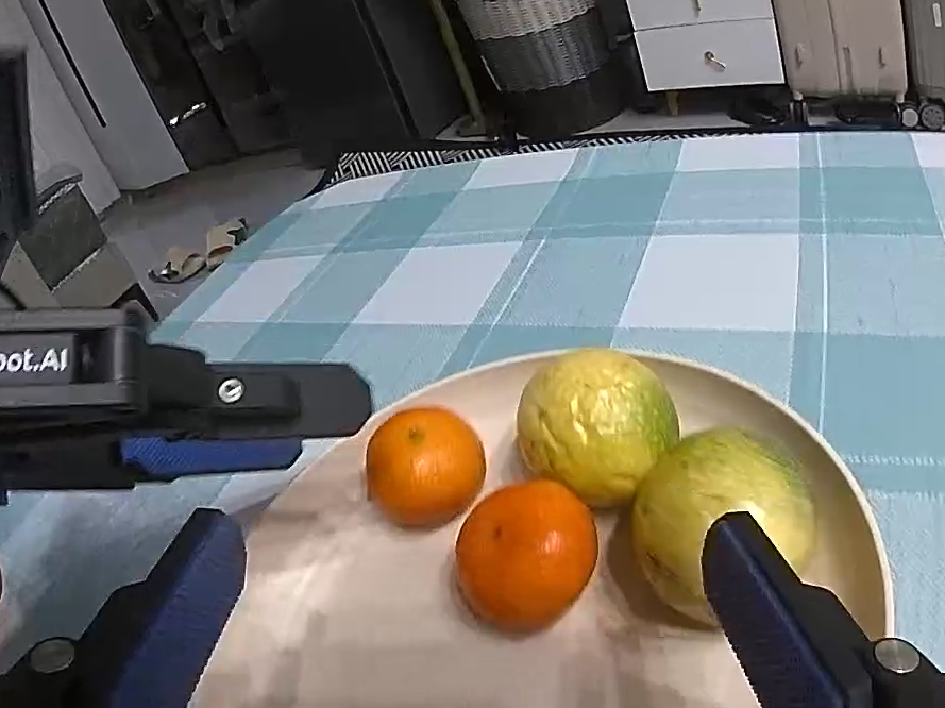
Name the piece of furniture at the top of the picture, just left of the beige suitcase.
It is a white set of drawers with a small metal knob.

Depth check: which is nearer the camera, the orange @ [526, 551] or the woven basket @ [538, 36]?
The orange.

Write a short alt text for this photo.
Robot grippers beside a plate of orange and yellow-green fruit on a checked tablecloth.

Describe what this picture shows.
Black and blue robot grippers are near a pale plate holding two small oranges and two yellow-green round fruits, on a table covered with a teal and white checked cloth.

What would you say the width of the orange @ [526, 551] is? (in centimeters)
4.1cm.

